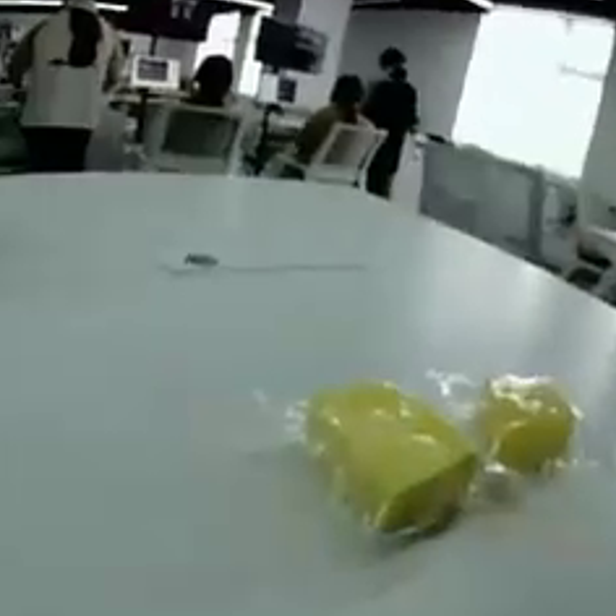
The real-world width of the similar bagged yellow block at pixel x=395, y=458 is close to 10.5cm.
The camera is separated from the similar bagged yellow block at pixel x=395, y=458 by 28.8cm.
